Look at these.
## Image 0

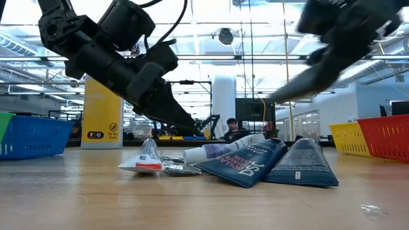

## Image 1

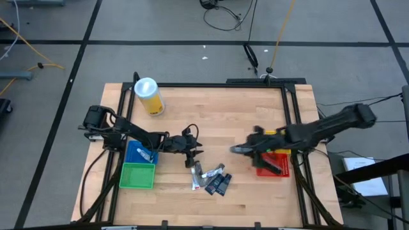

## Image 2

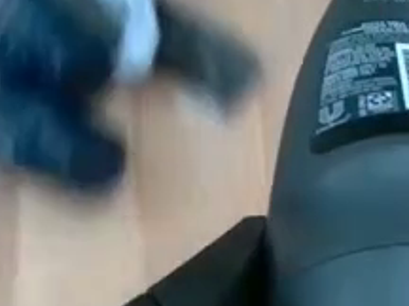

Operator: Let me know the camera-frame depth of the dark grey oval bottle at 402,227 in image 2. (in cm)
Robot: 7.3 cm
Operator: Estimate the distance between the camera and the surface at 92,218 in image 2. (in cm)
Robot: 23.5 cm
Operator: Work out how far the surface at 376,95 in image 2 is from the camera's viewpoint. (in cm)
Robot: 9.0 cm
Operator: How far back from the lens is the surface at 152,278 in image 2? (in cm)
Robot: 22.3 cm
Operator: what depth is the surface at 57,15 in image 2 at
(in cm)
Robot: 23.6 cm
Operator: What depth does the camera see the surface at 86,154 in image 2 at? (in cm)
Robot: 21.6 cm
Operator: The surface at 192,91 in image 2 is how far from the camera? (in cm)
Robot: 24.0 cm
